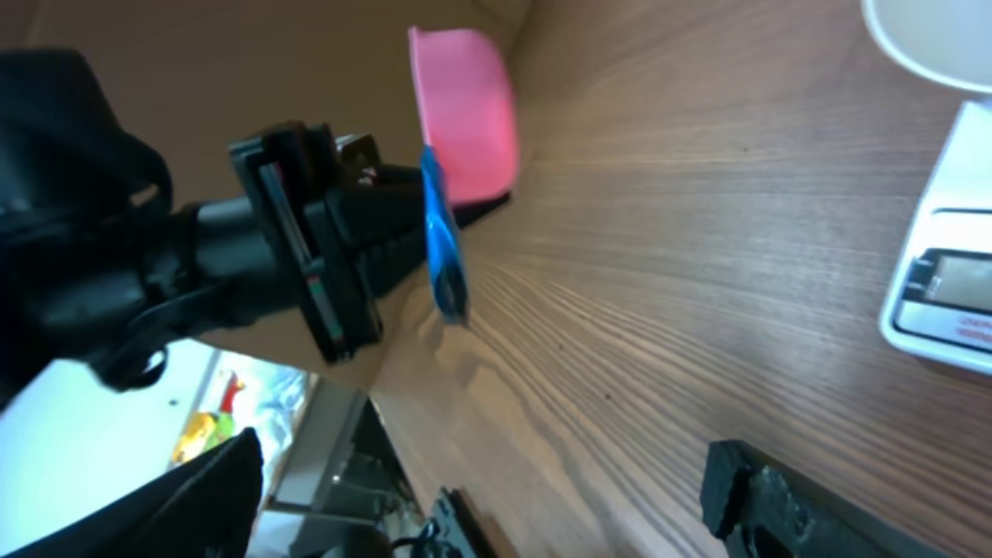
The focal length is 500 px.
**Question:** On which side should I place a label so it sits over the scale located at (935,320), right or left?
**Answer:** Right

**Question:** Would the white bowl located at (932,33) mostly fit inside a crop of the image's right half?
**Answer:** Yes

